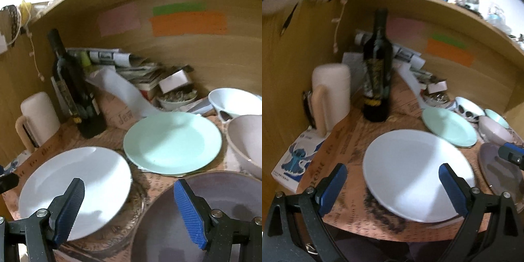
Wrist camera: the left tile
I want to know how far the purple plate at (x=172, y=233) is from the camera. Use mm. It's about 147mm away.
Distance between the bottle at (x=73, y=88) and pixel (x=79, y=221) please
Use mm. 272mm
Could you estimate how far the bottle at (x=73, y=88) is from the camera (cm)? Roughly 33.2cm.
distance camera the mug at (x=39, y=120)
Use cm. 33.8cm or so.
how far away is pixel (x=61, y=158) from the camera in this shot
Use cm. Estimated at 29.7cm.
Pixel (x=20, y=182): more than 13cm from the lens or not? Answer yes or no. yes
